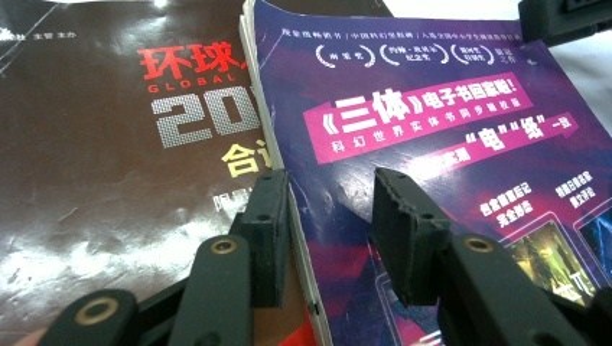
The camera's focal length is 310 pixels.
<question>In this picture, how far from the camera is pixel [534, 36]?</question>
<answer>0.168 m</answer>
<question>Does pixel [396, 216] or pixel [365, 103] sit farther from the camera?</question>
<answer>pixel [365, 103]</answer>
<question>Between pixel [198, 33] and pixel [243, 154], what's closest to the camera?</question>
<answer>pixel [243, 154]</answer>
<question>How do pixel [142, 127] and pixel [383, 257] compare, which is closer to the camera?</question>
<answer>pixel [383, 257]</answer>
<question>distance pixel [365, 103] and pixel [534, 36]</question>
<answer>0.118 m</answer>
